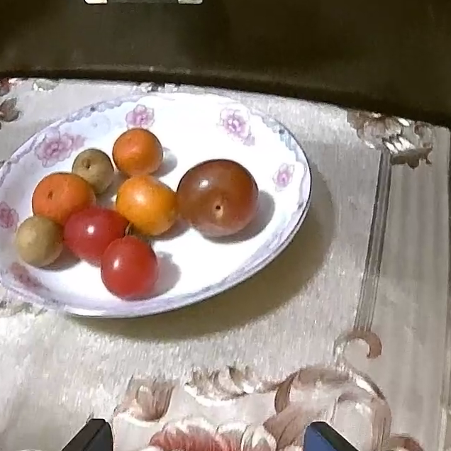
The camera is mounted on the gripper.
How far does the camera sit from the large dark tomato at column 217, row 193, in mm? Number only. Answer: 249
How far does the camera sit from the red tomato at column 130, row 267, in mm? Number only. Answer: 238
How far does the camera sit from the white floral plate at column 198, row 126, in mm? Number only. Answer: 321
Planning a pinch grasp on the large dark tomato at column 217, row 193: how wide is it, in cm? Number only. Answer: 4.0
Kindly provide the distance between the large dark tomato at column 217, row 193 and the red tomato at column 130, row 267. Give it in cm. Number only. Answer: 5.5
